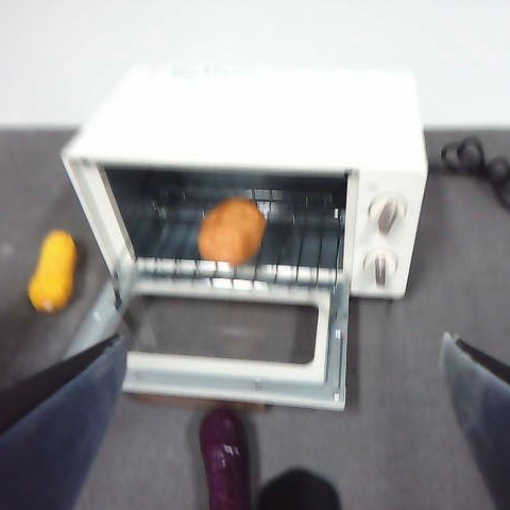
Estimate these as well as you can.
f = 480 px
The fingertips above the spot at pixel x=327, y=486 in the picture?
Yes.
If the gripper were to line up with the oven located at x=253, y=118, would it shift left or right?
Left.
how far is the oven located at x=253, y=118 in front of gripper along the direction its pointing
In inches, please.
Approximately 17.0 inches.
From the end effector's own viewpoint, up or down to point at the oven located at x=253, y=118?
Up.
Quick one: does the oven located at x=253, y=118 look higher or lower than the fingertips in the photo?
Higher.
